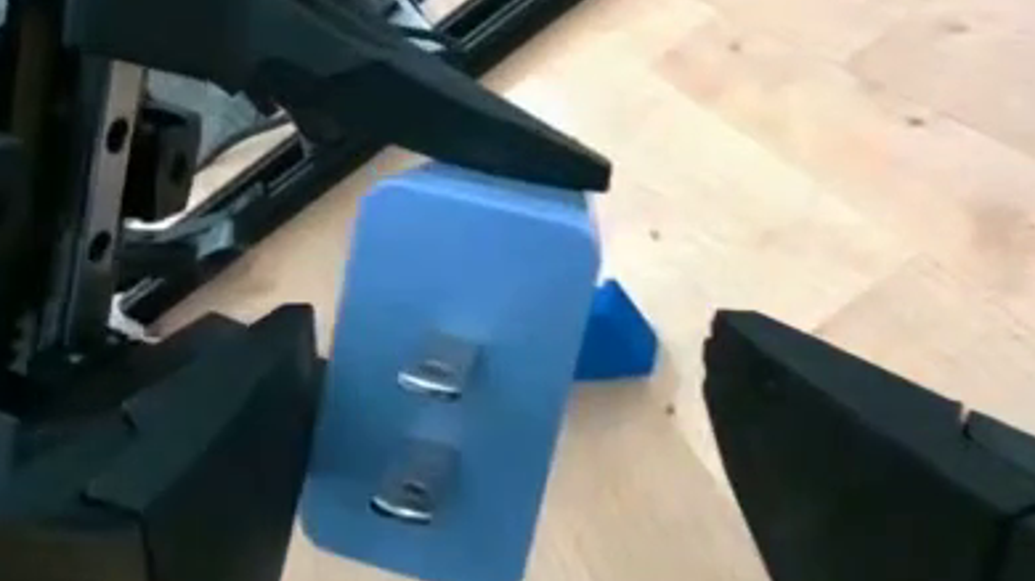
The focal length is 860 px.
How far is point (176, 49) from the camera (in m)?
0.12
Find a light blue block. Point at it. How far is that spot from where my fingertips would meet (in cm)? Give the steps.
Where the fingertips would meet: pixel (505, 334), depth: about 10.9 cm
Light blue block: pixel (476, 256), depth: about 9.7 cm
Ahead = object depth - fingertip depth = 9.7 - 10.9 = -1.2 cm
Right of the fingertips: about -0.4 cm
Down from the fingertips: about -1.1 cm
Straight-line distance = sqrt(ahead^2 + right^2 + down^2) = sqrt((-1.2)^2 + (-0.4)^2 + (-1.1)^2) = 1.7 cm
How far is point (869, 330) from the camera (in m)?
0.26
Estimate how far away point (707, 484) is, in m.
0.25
